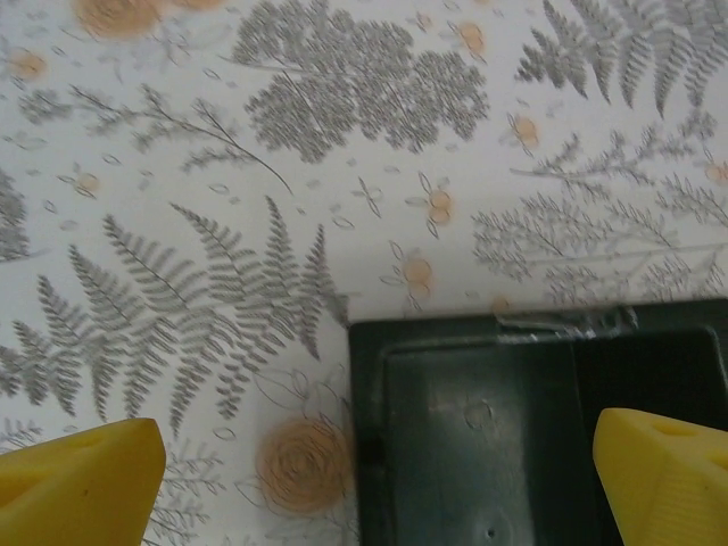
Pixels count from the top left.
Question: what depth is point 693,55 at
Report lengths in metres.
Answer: The depth is 0.24 metres.

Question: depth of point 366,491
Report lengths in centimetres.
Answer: It's roughly 12 centimetres from the lens.

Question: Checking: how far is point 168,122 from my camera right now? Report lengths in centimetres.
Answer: Looks like 21 centimetres.

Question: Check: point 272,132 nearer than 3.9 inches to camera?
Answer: no

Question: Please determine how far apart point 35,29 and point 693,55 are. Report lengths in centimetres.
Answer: Close to 34 centimetres.

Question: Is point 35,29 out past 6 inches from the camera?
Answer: yes

